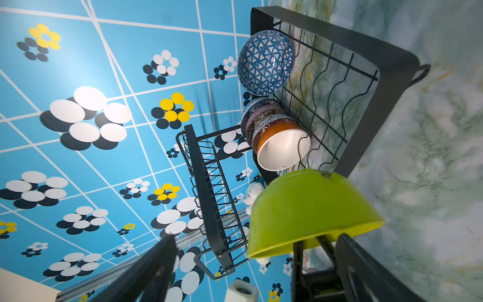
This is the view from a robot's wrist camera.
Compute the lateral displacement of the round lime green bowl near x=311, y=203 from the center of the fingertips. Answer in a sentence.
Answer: I need to move sideways to line up with the round lime green bowl near x=311, y=203, and the move is 4.4 cm to the right.
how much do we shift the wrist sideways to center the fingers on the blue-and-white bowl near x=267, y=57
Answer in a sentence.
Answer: The arm's lateral step to align the jaws with the blue-and-white bowl near x=267, y=57 is 2.9 cm to the right.
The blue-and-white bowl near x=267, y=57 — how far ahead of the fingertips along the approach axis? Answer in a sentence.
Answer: Along the gripper's pointing direction, the blue-and-white bowl near x=267, y=57 lies ahead of the fingertips by 30.0 cm.
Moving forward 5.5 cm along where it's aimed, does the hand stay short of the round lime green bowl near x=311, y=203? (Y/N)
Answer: N
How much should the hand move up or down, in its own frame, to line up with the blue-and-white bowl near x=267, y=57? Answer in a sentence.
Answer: In end-effector coordinates, the vertical delta from the gripper's pointing axis to the blue-and-white bowl near x=267, y=57 is 8.9 cm up.
